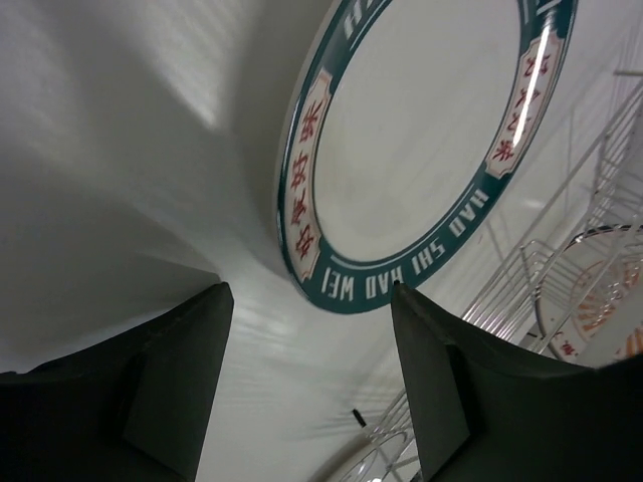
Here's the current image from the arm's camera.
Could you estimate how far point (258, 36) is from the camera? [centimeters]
11 cm
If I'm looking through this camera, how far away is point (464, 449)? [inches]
3 in
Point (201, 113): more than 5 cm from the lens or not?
Yep
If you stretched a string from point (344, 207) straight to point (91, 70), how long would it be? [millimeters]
102 mm
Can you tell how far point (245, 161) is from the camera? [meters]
0.13 m
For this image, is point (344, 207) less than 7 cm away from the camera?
Nope
